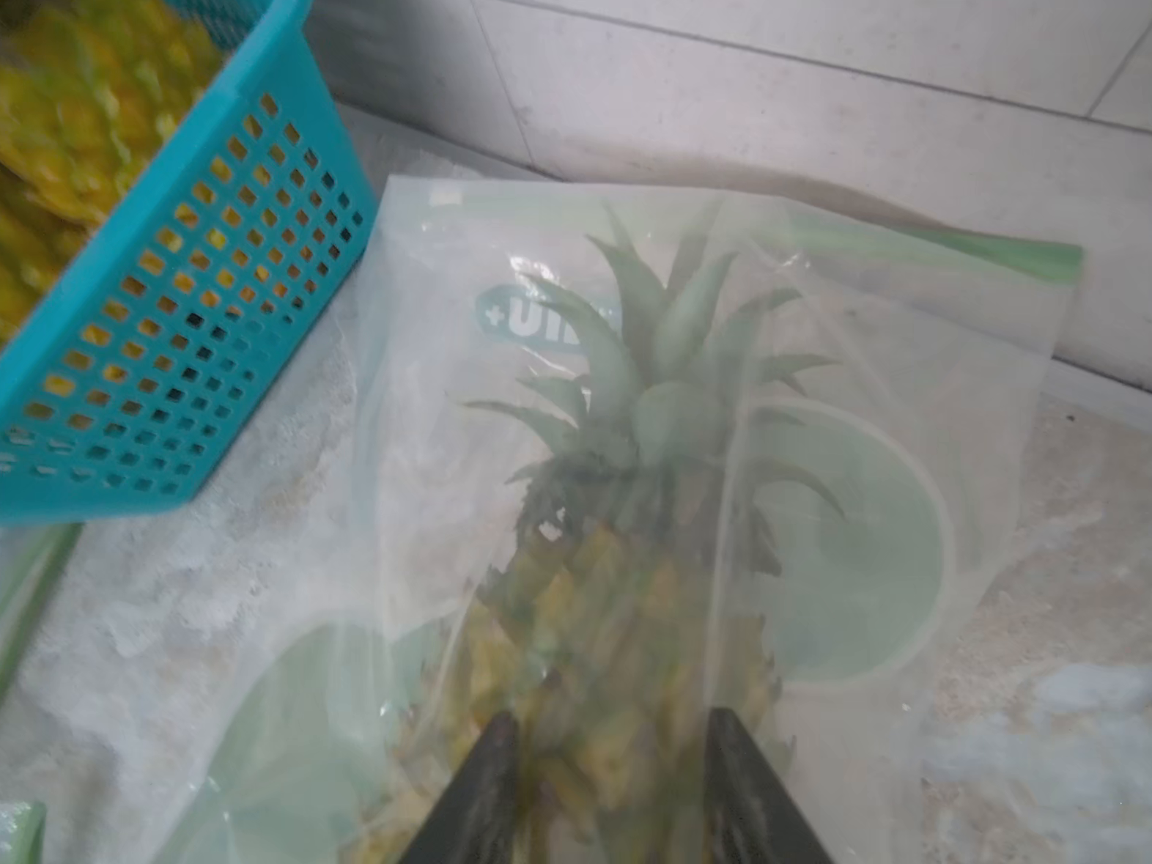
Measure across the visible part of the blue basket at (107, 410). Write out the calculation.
Actual span ≈ 21.9 cm
Opposite edges: (54, 520), (302, 34)
Apparent span = sqrt((302 - 54)^2 + (520 - 34)^2) = 546 px
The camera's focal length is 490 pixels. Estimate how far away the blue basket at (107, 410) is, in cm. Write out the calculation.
Distance = focal length * actual span / apparent span = 490 * 21.9 / 546 = 19.7 cm
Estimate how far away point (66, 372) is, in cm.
18.4
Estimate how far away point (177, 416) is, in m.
0.23
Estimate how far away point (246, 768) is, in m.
0.21
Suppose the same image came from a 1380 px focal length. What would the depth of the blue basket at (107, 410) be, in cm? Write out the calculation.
Distance = focal length * actual span / apparent span = 1380 * 21.9 / 546 = 55.4 cm
